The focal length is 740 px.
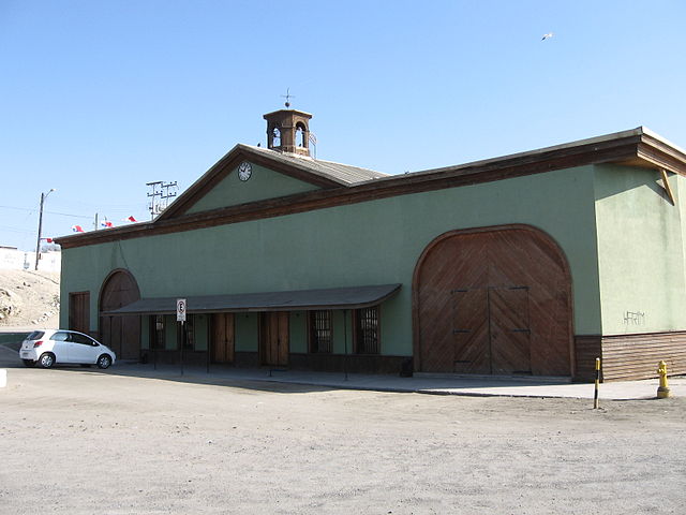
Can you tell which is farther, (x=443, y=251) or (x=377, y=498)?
(x=443, y=251)

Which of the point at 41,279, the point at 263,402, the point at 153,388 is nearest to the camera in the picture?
the point at 263,402

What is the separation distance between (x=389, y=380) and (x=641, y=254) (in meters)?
7.11

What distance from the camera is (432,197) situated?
2002 cm

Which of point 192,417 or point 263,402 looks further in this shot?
point 263,402

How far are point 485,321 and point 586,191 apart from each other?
4.14m

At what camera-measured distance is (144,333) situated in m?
29.5

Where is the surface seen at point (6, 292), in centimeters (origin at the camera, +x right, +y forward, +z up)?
(-2697, 5938, -280)

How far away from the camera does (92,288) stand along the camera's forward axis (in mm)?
32688

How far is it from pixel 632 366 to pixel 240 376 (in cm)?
1100

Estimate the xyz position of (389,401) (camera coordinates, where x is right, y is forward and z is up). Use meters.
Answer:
(0.96, 15.27, -2.97)

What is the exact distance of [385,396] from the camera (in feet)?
53.5

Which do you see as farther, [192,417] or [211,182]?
[211,182]

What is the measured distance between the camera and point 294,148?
1132 inches

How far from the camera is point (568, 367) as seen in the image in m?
17.3

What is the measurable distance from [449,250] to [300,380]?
5.33 m

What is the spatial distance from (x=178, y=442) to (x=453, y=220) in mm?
11234

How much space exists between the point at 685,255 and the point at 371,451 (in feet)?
47.6

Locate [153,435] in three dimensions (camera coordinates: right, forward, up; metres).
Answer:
(-2.77, 10.84, -2.60)

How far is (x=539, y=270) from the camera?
17.9m

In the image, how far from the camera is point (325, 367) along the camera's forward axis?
22.5m

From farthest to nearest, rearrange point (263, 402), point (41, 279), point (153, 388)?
point (41, 279) → point (153, 388) → point (263, 402)

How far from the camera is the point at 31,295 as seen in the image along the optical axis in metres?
64.0
